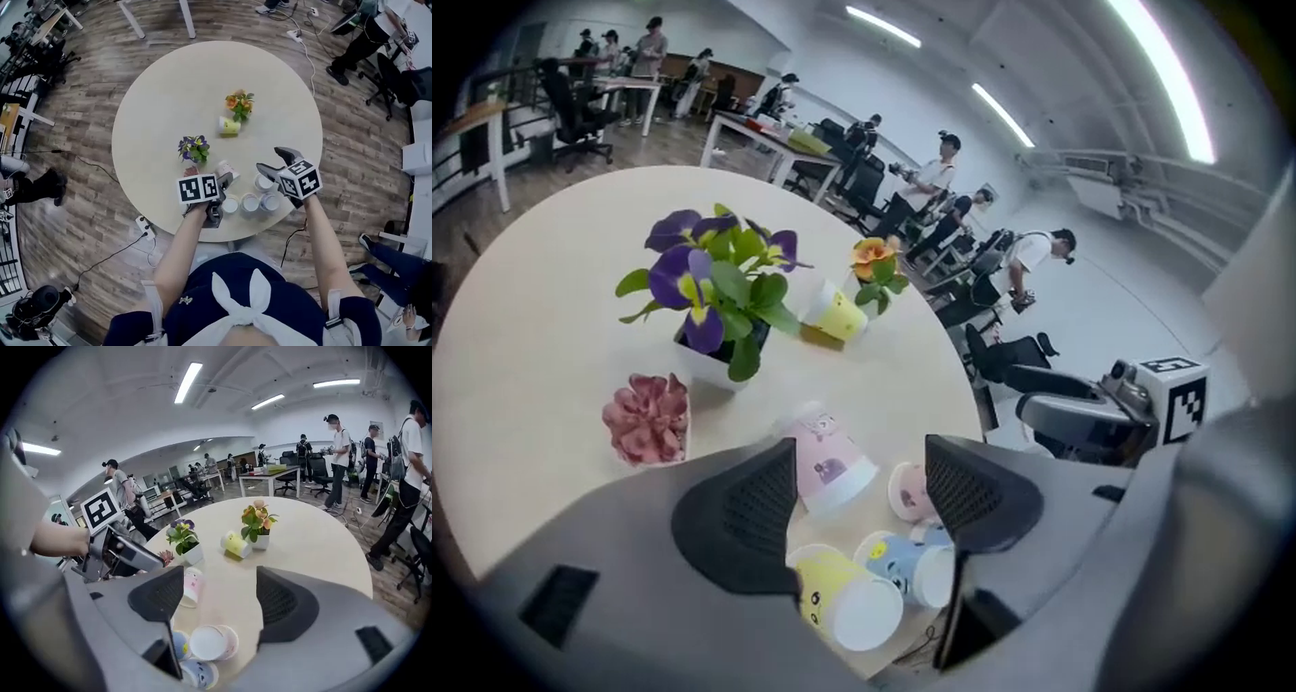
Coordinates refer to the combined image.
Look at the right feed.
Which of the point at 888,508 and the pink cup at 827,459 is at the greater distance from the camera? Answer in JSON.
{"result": "point at 888,508"}
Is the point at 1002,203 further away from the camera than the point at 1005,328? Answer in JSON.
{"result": true}
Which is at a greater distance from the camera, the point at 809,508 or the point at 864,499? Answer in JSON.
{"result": "point at 864,499"}
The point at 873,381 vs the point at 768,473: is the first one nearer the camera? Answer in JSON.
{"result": false}
